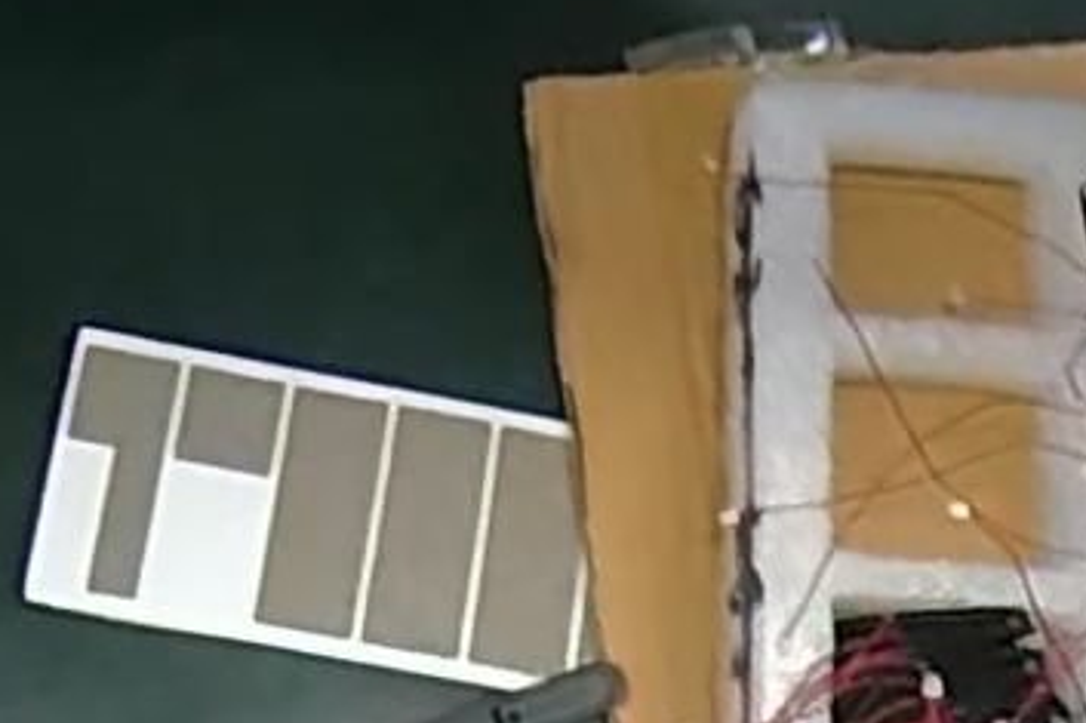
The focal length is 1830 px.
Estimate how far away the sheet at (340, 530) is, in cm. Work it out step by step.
Edges: (46, 463), (588, 571)
True size ~ 11.2 cm
Size in the image = sqrt((588 - 46)**2 + (571 - 463)**2) = 553 px
Distance from the camera = focal length * true size / size in the image = 1830 * 11.2 / 553 = 37.1 cm
